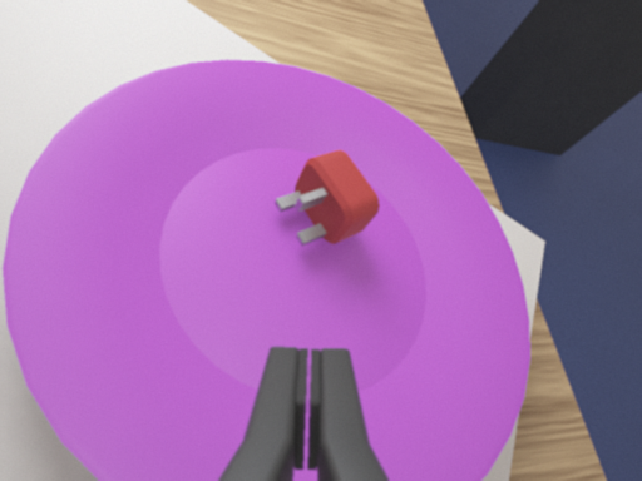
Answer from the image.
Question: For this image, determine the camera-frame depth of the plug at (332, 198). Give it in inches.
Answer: About 7.8in.

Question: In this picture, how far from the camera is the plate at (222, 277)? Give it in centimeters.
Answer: Around 19.0cm.

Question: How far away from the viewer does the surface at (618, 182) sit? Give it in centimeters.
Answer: Somewhere near 206.0cm.

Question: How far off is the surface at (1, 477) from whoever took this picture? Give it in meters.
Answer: I'd say 0.133m.

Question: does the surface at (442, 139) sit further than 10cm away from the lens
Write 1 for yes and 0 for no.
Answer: 1

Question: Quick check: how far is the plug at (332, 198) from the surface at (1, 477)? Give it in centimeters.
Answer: approx 16.2cm

